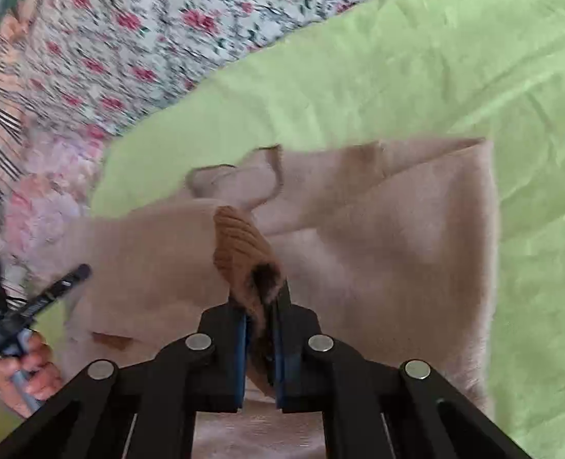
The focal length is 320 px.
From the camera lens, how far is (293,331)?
3.58 inches

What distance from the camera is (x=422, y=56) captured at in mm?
249

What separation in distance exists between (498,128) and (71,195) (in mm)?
762

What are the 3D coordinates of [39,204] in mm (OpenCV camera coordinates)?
(-553, -46, 568)

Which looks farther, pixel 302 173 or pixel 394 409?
pixel 302 173

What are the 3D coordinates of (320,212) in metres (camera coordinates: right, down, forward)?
(0.033, -0.015, 0.273)

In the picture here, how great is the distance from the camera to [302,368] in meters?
0.078

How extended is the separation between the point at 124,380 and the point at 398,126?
0.270 metres

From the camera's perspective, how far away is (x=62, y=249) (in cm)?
56.4

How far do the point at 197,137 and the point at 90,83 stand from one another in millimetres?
300

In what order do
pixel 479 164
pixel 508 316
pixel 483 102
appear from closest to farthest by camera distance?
1. pixel 508 316
2. pixel 479 164
3. pixel 483 102

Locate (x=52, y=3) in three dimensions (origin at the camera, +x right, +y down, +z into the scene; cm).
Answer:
(-41.6, -40.7, 35.0)

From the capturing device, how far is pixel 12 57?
20.22 inches

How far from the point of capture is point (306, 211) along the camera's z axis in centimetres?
28.1

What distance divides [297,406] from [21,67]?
2.847ft

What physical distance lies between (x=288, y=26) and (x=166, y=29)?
7.29 inches

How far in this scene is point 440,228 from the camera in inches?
7.02

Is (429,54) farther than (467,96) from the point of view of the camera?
Yes

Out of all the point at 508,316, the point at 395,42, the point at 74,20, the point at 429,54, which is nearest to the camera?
the point at 508,316

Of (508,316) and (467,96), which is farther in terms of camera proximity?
(467,96)

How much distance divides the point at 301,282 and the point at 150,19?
42.0 centimetres

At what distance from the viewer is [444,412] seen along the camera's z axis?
60 millimetres

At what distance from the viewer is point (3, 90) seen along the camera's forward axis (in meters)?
0.505
